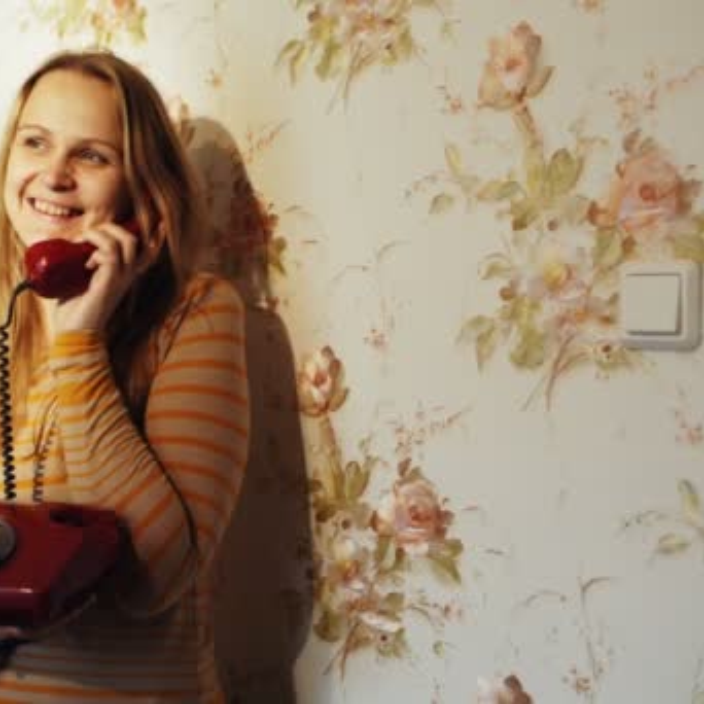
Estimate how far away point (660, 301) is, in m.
0.819
